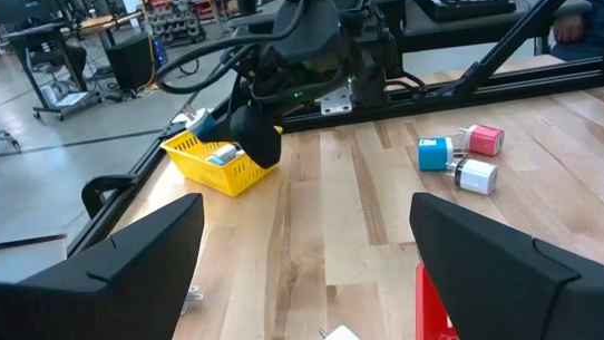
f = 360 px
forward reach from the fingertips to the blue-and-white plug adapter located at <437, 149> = 0.29 m.
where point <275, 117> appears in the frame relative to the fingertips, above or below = Above.
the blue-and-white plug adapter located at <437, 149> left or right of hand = Right.
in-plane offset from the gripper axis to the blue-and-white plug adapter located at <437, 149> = Right: 0.17 m and down: 0.09 m.
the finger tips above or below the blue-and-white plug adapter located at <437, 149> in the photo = Below.
